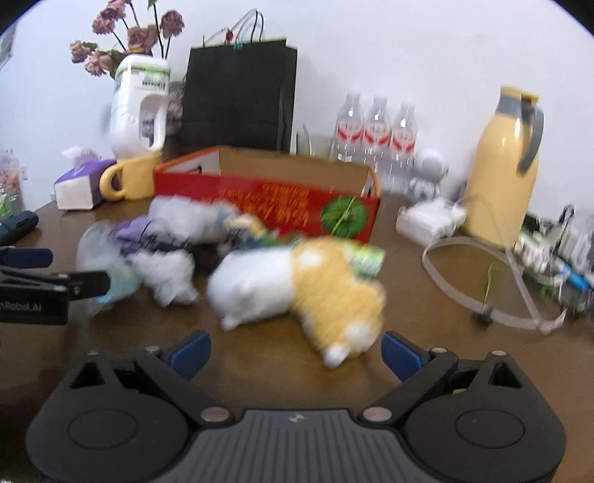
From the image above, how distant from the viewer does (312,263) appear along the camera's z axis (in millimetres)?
223

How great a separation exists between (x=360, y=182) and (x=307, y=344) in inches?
15.78

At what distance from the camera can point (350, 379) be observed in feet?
0.64

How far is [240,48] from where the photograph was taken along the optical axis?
45.9 centimetres

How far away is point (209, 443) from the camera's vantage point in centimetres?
4.5

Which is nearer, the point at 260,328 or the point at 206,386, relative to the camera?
the point at 206,386

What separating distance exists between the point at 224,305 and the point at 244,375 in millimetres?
61

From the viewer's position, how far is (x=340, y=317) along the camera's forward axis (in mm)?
196

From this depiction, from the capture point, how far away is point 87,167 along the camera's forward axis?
15.66 inches

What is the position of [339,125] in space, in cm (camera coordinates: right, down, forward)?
(9.3, -31.5, 55.0)

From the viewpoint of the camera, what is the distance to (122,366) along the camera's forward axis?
0.07 meters

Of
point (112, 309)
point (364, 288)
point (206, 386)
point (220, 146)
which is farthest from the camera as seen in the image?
point (220, 146)

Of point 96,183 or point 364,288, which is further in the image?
point 96,183

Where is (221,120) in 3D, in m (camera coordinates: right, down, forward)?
(-0.176, -0.338, 0.554)

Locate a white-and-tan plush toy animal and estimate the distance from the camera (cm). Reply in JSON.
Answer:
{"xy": [297, 286], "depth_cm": 22.0}

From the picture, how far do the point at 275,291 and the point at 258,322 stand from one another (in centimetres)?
3.9

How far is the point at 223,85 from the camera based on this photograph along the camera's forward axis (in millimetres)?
510
